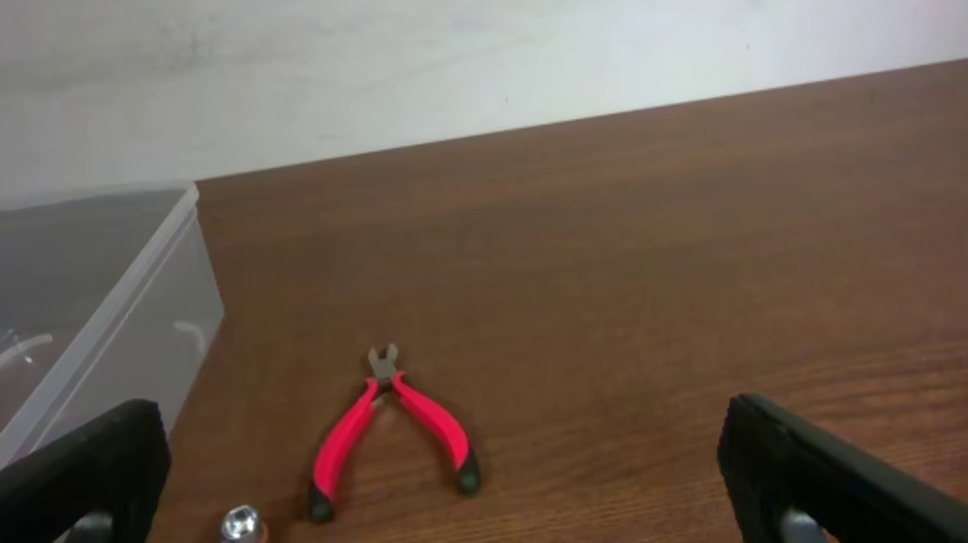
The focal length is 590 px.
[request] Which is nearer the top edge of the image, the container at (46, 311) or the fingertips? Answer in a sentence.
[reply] The container at (46, 311) is nearer the top of the image than the fingertips.
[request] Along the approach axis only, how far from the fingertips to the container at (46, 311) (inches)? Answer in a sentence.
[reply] The container at (46, 311) lies ahead of the gripper tips, along the gripper axis, by 10.7 in.
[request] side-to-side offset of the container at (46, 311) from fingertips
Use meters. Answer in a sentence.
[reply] The lateral move that lines the hand up with the container at (46, 311) is 0.286 m to the left.
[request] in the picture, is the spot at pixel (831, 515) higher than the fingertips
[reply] No.
